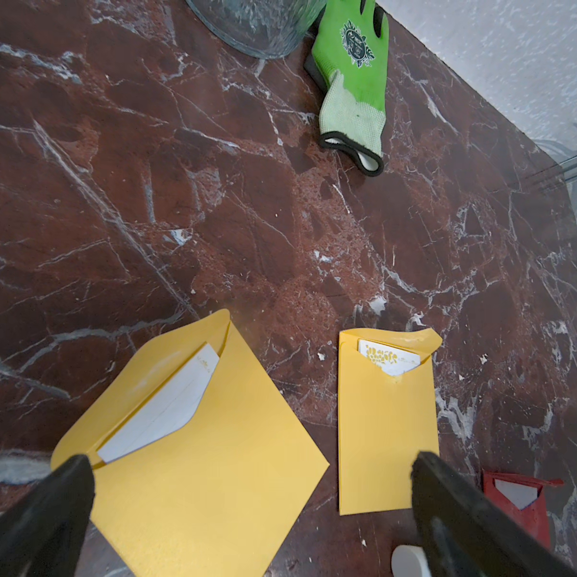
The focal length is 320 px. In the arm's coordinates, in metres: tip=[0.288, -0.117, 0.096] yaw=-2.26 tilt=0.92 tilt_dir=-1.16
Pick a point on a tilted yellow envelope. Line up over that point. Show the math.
Tilted yellow envelope: at (206, 473)
Where the gripper would land: (168, 441)
Error right in the picture ~ 0.021 m
Error up in the picture ~ -0.015 m
Picture right, in the arm's axes = (cos(yaw), sin(yaw)) = (cos(-2.26), sin(-2.26)) = (-0.636, -0.772)
Picture up, in the arm's axes = (-sin(yaw), cos(yaw)) = (0.772, -0.636)
Move = error right * picture right + error up * picture up = 0.021 * (-0.636, -0.772) + (-0.015) * (0.772, -0.636) = (-0.025, -0.007) m
Goal = tip + move = (0.288, -0.117) + (-0.025, -0.007) = (0.263, -0.124) m
Distance to move = sqrt((-0.025)**2 + (-0.007)**2) = 0.026 m
Lined up before the move (within 0.02 m)? 0.026 >= 0.02, so no
